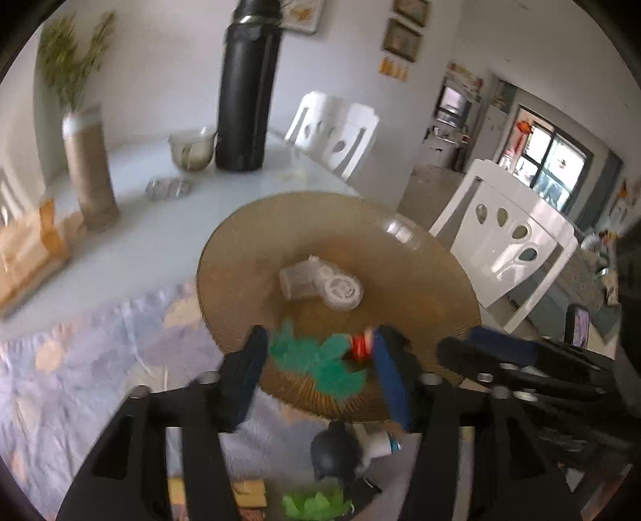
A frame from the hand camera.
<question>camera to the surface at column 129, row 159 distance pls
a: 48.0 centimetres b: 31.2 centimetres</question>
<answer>a</answer>
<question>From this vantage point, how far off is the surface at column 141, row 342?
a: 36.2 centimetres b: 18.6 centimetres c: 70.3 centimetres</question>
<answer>b</answer>
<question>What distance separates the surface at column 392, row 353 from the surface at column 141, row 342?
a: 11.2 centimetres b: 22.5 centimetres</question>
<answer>b</answer>
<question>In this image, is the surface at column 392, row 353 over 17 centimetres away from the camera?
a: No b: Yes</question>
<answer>a</answer>
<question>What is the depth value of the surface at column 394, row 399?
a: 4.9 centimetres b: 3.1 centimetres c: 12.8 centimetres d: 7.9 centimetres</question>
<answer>d</answer>
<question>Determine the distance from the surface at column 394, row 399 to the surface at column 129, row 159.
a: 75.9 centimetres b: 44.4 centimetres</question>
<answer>a</answer>
